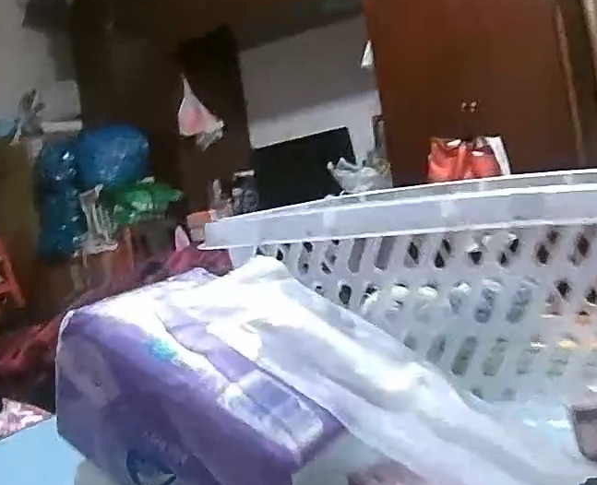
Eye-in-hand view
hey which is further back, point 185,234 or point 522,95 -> point 185,234
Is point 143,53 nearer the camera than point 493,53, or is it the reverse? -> point 493,53
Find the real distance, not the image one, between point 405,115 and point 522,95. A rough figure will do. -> roughly 0.5 meters
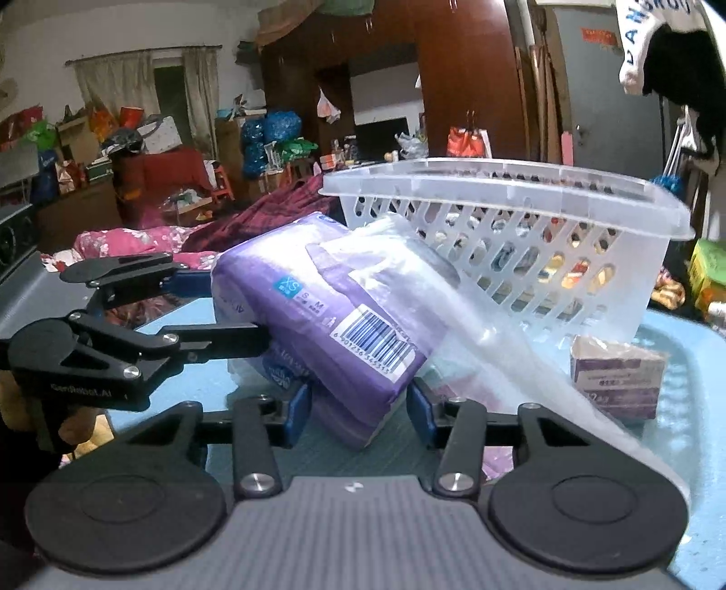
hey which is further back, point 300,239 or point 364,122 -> point 364,122
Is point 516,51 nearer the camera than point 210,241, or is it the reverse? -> point 210,241
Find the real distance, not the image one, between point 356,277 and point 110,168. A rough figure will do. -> roughly 3.1 meters
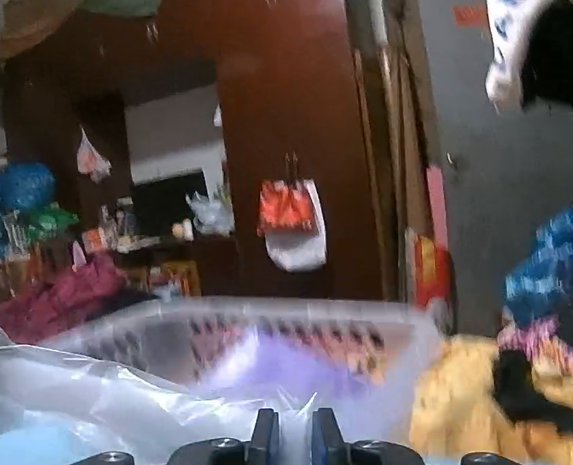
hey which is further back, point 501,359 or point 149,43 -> point 149,43
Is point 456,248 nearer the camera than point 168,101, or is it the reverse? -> point 456,248
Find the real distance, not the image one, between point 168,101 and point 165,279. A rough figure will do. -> roughly 1.3 meters
